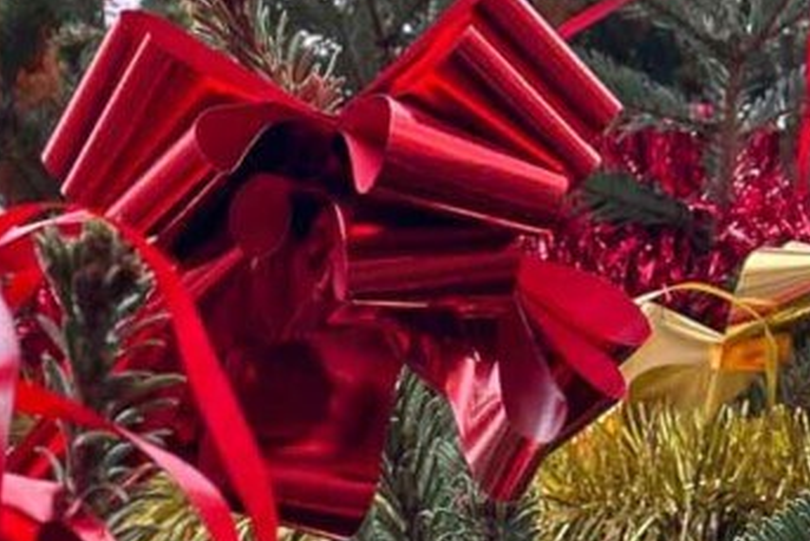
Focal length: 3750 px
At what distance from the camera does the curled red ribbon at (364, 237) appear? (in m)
It's roughly 0.940 metres from the lens.
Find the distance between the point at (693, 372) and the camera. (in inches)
The point at (693, 372) sits about 51.5 inches away.
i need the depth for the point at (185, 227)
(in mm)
Roughly 944 millimetres from the viewpoint.
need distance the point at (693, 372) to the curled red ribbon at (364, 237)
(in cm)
Around 39.1 centimetres, point to point.
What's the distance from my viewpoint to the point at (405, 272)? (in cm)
That's 94.3 centimetres.
